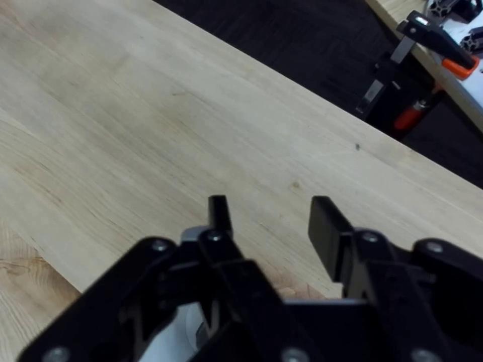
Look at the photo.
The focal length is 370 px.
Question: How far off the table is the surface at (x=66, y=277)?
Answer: Measured up from the table, the surface at (x=66, y=277) is at 0.0 cm.

